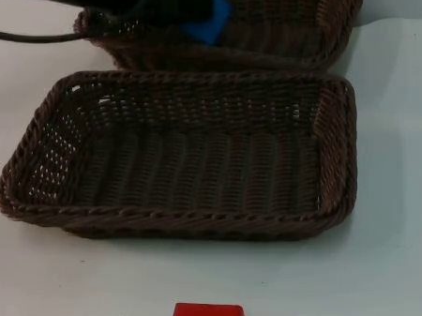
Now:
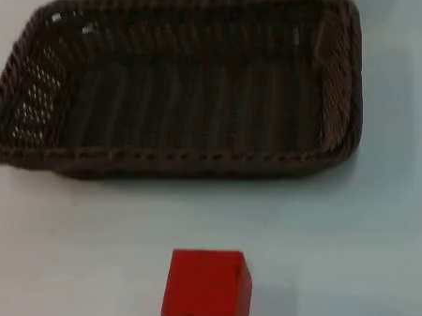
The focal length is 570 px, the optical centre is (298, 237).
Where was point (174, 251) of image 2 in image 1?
[177, 304]
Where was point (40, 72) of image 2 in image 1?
[58, 138]
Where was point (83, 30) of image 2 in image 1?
[100, 101]
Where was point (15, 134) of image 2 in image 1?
[31, 193]
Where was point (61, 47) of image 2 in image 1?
[78, 115]
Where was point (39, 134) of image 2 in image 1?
[54, 194]
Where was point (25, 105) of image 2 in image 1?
[42, 167]
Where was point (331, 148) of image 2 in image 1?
[328, 211]
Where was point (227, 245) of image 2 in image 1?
[226, 300]
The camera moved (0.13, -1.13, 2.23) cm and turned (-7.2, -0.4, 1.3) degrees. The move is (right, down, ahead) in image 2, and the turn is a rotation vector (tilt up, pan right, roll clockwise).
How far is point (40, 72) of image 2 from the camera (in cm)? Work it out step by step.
Match in image 1: (58, 138)
Lens distortion: too large to triangulate
Depth by eye: about 50.0 cm
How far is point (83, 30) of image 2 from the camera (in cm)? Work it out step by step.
Match in image 1: (100, 101)
Lens distortion: small
Corrected for the turn = (100, 101) rotated by (7.2, 0.4, -1.3) degrees = (93, 28)
Disparity in x = 93 - 83 = 10 px
Pixels from centre = 93 - 298 = -205 px
Depth = (focal length * move right - pixels from centre * move ahead) / disparity = (570 * 0.13 - (-205) * 2.23) / 10 = (74.1 - (-457.15)) / 10 = 531.25 / 10 = 53.1 cm
